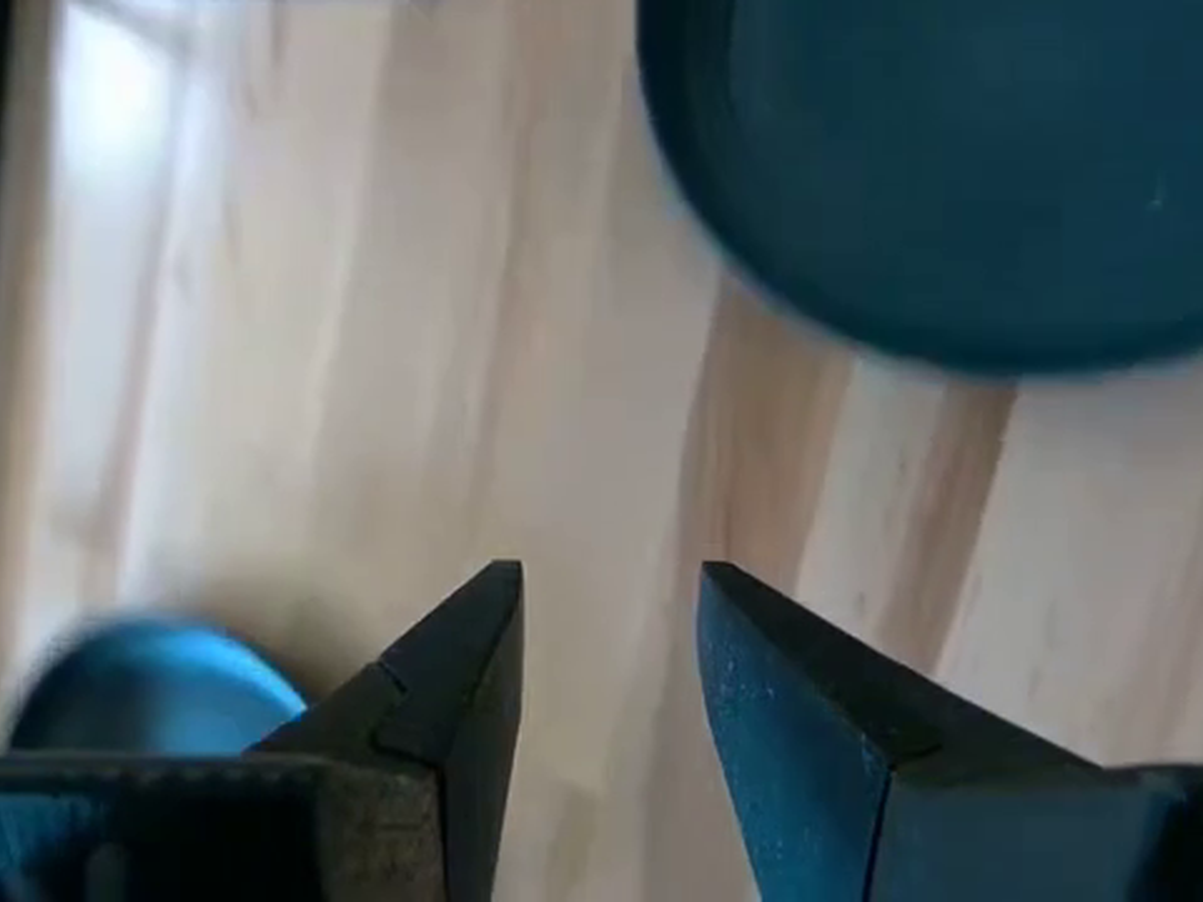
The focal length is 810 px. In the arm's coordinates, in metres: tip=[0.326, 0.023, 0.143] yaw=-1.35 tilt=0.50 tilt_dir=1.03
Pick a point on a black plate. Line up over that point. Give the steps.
Black plate: pixel (1011, 179)
Going straight down, the gripper lands at: (764, 513)
Offset right in the image: about 0.066 m
Offset up in the image: about 0.093 m
Image right, in the arm's axes = (cos(yaw), sin(yaw)) = (cos(-1.35), sin(-1.35)) = (0.219, -0.976)
Image up, in the arm's axes = (-sin(yaw), cos(yaw)) = (0.976, 0.219)
Move = offset right * image right + offset up * image up = 0.066 * (0.219, -0.976) + 0.093 * (0.976, 0.219) = (0.105, -0.044) m
New position = tip + move = (0.326, 0.023) + (0.105, -0.044) = (0.431, -0.021) m
Distance to move = sqrt(0.105^2 + (-0.044)^2) = 0.114 m
Already lined up (within 0.02 m)? 0.114 >= 0.02, so no
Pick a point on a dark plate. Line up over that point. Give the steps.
Dark plate: pixel (159, 687)
Going straight down, the gripper lands at: (764, 513)
Offset right in the image: about -0.243 m
Offset up in the image: about -0.079 m
Image right, in the arm's axes = (cos(yaw), sin(yaw)) = (cos(-1.35), sin(-1.35)) = (0.219, -0.976)
Image up, in the arm's axes = (-sin(yaw), cos(yaw)) = (0.976, 0.219)
Move = offset right * image right + offset up * image up = -0.243 * (0.219, -0.976) + (-0.079) * (0.976, 0.219) = (-0.130, 0.220) m
New position = tip + move = (0.326, 0.023) + (-0.130, 0.220) = (0.196, 0.243) m
Distance to move = sqrt((-0.130)^2 + 0.220^2) = 0.256 m
Already lined up (within 0.02 m)? 0.256 >= 0.02, so no
